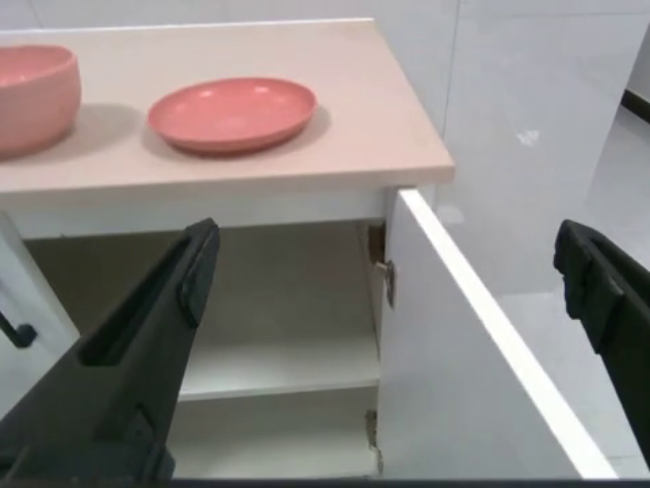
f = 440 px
Question: how far away is the surface at (x=406, y=122) from the camera in this shot
(1) 44.7 cm (2) 72.1 cm (3) 116.4 cm (4) 27.7 cm
Answer: (1)

Question: Tell me the distance from the viewpoint to the surface at (x=494, y=435).
(1) 27.0 cm (2) 15.0 cm (3) 8.3 cm
Answer: (1)

Question: How far from the camera would you say the surface at (x=390, y=365) is?
(1) 53.1 cm (2) 14.8 cm (3) 22.6 cm (4) 34.6 cm
Answer: (1)

Question: is the surface at (x=25, y=376) closer than 30 cm to the camera
(1) No (2) Yes
Answer: (1)

